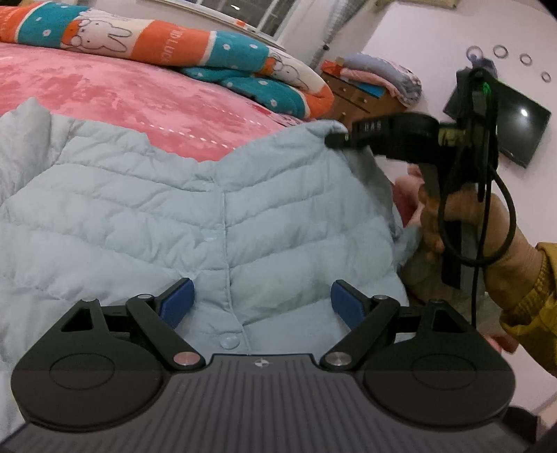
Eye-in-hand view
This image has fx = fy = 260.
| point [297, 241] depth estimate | 18 centimeters. |
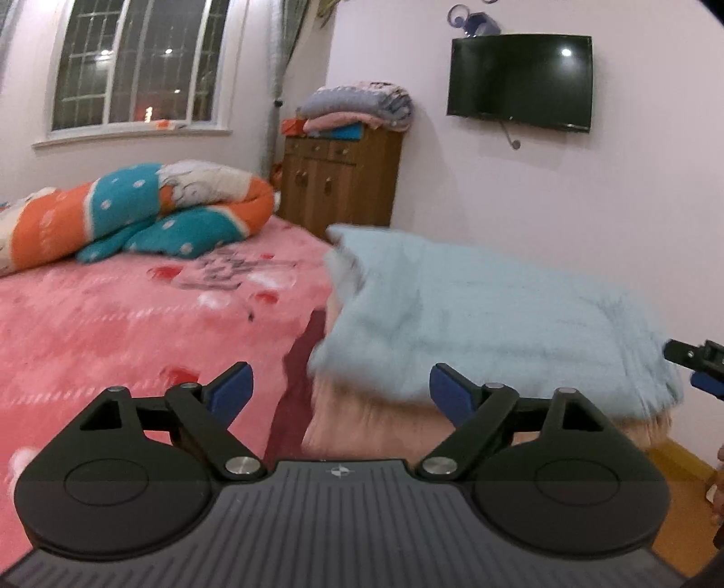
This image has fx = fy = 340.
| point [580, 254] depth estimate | 101 centimeters. |
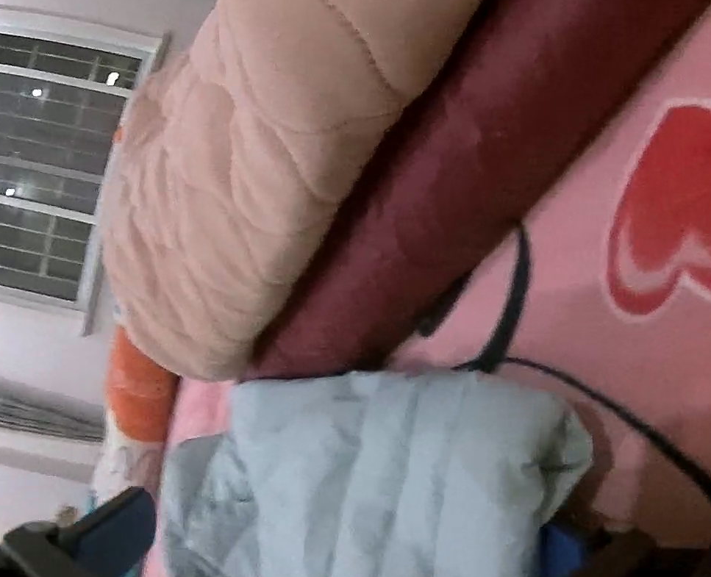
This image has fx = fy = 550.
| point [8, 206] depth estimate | 224 centimeters. |
